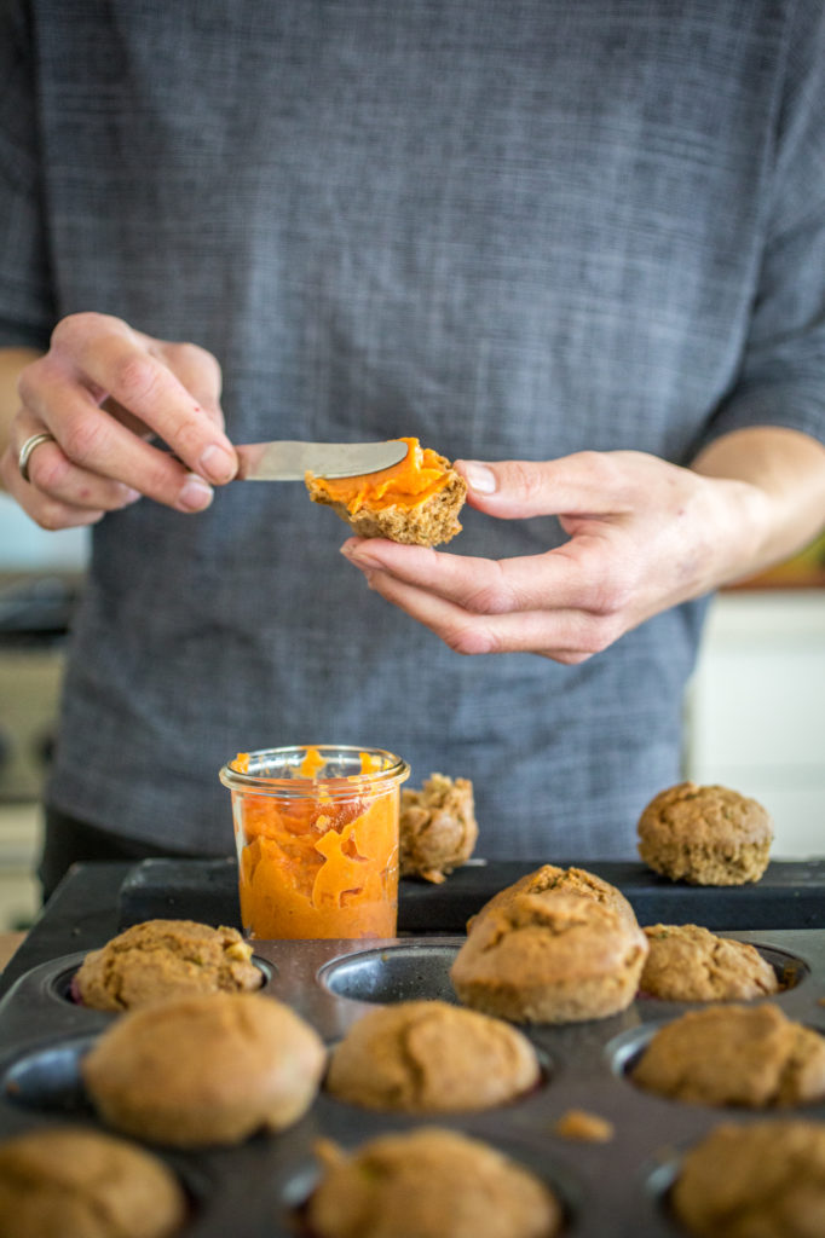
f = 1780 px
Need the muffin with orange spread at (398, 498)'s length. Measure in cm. 6.5
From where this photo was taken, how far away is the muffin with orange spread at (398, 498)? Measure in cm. 75.6
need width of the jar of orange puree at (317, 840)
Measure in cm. 7.4
